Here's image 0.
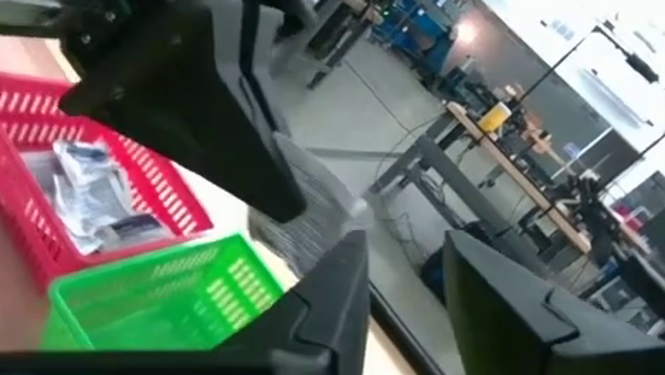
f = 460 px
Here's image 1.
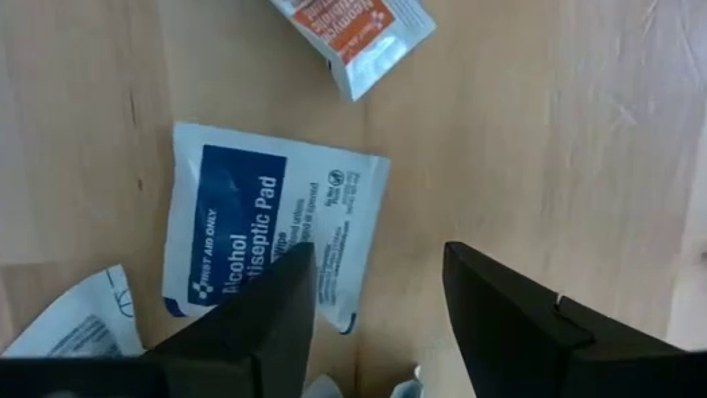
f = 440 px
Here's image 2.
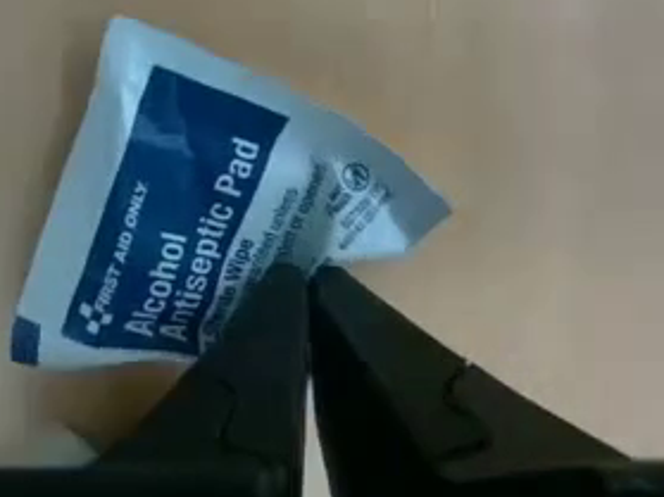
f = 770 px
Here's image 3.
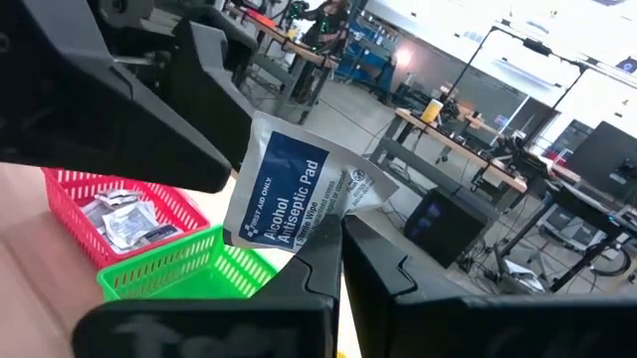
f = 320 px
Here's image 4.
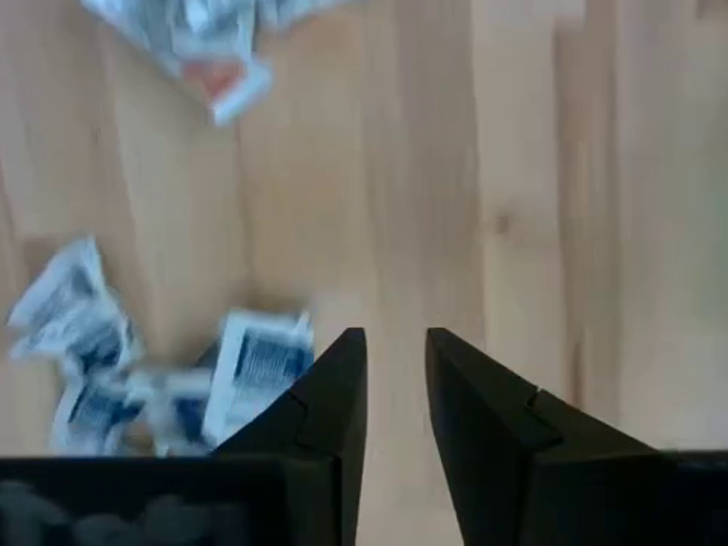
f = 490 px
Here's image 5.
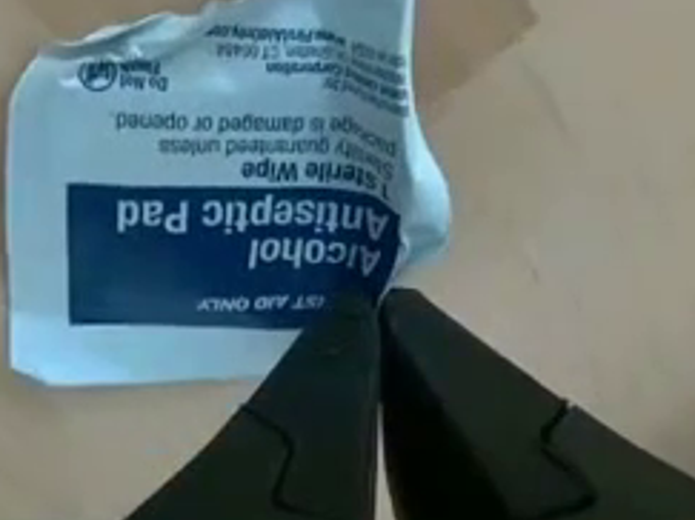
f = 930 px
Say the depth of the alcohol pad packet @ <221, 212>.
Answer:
Maybe 0.1 m.
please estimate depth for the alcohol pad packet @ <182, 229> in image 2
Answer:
It's 0.1 m away.
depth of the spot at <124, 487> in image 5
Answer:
Approximately 0.1 m.
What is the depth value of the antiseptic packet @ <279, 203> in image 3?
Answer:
The antiseptic packet @ <279, 203> in image 3 sits about 0.1 m away.
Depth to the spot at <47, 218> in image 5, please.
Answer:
0.1 m.
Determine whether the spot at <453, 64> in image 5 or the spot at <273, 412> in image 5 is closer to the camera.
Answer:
The closer one is the spot at <273, 412> in image 5.
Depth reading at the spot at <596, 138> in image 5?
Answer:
Estimated at 0.1 m.
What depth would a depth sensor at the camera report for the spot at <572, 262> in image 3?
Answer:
Maybe 3.3 m.
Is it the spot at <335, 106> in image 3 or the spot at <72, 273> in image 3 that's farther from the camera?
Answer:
Looks like the spot at <335, 106> in image 3.
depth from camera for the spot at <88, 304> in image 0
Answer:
The spot at <88, 304> in image 0 sits about 0.3 m away.
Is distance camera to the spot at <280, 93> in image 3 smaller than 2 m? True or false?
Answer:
false
